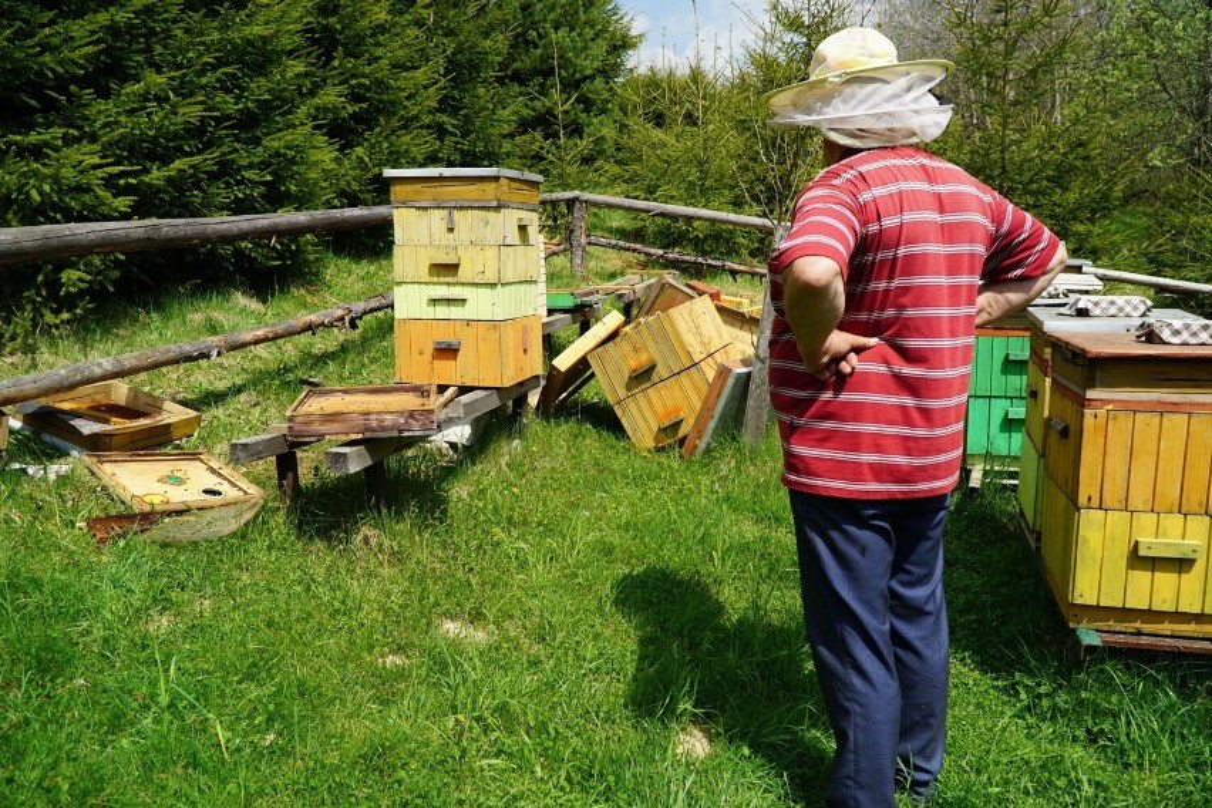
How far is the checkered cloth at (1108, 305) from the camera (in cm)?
368.8
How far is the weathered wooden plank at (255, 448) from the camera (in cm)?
377.9
